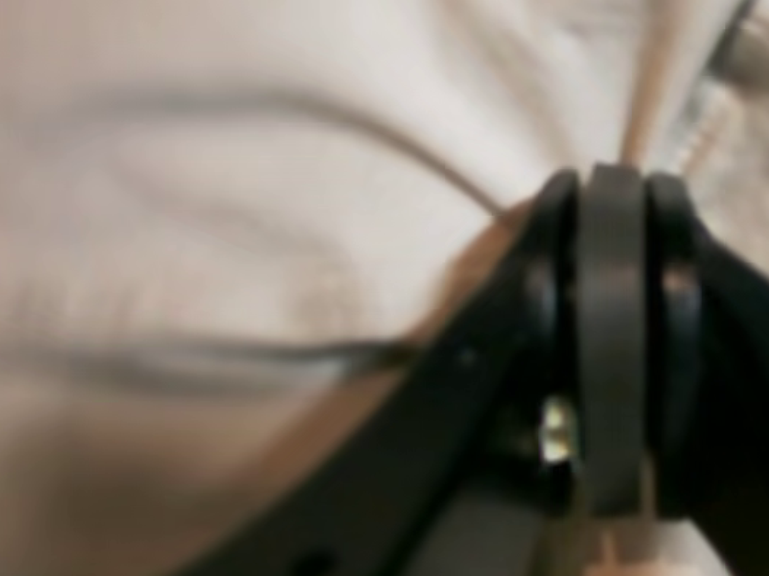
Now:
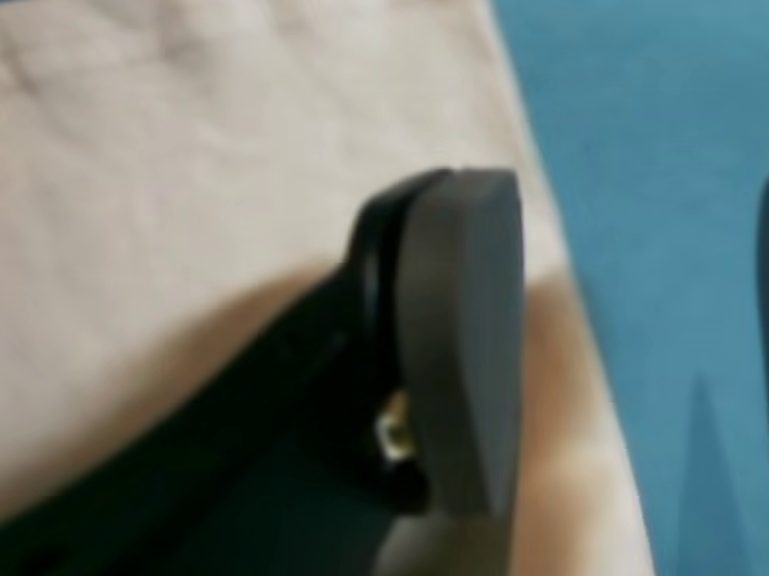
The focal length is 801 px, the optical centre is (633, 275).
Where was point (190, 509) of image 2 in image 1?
on the gripper
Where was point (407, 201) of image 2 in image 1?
on the gripper
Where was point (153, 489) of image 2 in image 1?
on the gripper
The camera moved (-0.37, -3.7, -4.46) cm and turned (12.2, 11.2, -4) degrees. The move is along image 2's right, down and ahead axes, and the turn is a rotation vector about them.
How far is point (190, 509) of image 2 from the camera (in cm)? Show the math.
In image 1: it moves with the camera, so can't triangulate
Estimated depth ~ 6.1 cm
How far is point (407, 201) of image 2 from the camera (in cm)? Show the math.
In image 1: it moves with the camera, so can't triangulate
Estimated depth ~ 9.0 cm
